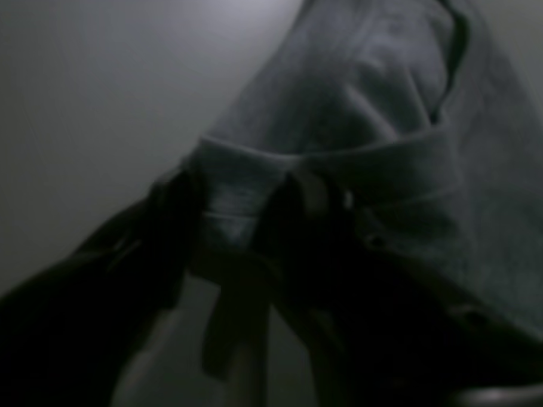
- point (22, 67)-point (202, 107) closer to camera: point (22, 67)
- Distance (point (21, 73), point (202, 107)) (mm): 54
- estimated depth of point (8, 146) (mm): 83
- point (21, 73) camera distance (mm): 86
- depth at point (43, 139) (mm): 87
- point (96, 29) / point (22, 67) distance (mm): 25
- point (96, 29) depth (mm): 98
- dist point (8, 146) to point (102, 21) (mm): 49
